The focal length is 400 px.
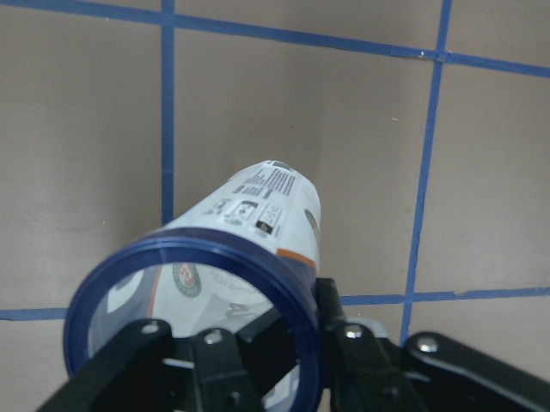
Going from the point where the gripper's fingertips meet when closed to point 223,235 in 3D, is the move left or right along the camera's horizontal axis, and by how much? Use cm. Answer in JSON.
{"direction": "left", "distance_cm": 3.0}

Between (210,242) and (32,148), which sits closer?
(210,242)

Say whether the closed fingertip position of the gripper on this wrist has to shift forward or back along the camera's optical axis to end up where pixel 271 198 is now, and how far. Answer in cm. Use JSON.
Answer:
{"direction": "forward", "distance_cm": 2.5}

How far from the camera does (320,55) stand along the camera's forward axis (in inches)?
13.68

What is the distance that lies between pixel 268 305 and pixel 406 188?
0.235m

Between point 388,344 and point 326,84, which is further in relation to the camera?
point 326,84

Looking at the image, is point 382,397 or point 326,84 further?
point 326,84

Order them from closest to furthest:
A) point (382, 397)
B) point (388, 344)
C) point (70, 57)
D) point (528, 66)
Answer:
point (382, 397), point (388, 344), point (70, 57), point (528, 66)

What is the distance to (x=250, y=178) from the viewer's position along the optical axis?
0.219m

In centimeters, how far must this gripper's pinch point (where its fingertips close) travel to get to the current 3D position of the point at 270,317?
3.5

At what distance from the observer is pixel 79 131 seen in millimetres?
330

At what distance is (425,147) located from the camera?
1.228 ft

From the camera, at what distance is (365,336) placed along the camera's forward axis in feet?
0.369

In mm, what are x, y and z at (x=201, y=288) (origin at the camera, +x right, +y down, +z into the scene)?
(-39, 41, 196)

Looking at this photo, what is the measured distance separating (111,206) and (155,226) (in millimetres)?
40

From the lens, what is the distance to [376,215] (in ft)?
1.240

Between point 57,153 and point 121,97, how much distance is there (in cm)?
7.0

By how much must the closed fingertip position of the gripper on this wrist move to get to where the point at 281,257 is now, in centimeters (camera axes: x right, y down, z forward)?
(-1.2, -2.0, -2.0)

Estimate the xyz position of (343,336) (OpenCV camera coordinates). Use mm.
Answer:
(18, 38, 116)

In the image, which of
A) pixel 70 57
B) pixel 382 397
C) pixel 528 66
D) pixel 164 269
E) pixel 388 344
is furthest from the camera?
pixel 528 66

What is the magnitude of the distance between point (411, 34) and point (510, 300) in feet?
0.929

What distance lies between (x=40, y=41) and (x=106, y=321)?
10.82 inches

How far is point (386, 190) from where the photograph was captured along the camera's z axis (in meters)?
0.375

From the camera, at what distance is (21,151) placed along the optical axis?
0.326 metres

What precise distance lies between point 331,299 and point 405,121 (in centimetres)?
26.5

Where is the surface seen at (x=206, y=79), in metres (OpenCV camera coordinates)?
(-0.063, -0.105, 0.338)

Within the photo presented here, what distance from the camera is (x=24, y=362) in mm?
354
